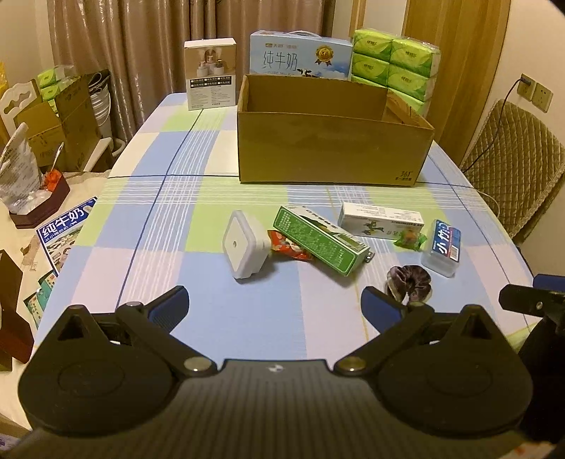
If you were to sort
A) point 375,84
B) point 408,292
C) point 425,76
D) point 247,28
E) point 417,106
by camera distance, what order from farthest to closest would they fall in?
point 247,28 > point 375,84 > point 417,106 > point 425,76 > point 408,292

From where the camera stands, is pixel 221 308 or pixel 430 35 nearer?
pixel 221 308

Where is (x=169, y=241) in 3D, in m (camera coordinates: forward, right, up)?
(0.340, -0.144, -0.022)

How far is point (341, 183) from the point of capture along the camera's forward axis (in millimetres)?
454

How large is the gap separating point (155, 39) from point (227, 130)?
123.5 centimetres

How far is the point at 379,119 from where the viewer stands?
0.564 meters

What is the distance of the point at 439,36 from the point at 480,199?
603 millimetres

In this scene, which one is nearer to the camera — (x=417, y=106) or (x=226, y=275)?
(x=226, y=275)

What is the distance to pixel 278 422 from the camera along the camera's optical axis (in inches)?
1.64

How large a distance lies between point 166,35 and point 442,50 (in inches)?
54.63

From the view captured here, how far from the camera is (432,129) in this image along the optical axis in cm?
36.8

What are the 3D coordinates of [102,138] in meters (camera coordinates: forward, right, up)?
(1.313, -1.065, 0.531)

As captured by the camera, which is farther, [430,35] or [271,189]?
[430,35]

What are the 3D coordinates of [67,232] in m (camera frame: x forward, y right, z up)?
(0.526, -0.537, -0.020)

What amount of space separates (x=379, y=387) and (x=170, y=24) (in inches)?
66.38

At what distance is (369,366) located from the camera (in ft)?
0.191

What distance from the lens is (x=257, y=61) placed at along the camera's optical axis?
0.613 meters

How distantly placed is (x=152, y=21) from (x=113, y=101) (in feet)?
1.826

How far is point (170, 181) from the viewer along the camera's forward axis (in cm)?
43.2

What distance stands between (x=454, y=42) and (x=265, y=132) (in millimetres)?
856

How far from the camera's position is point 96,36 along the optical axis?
101.2cm

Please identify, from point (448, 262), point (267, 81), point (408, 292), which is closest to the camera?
point (408, 292)

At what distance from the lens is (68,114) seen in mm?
808
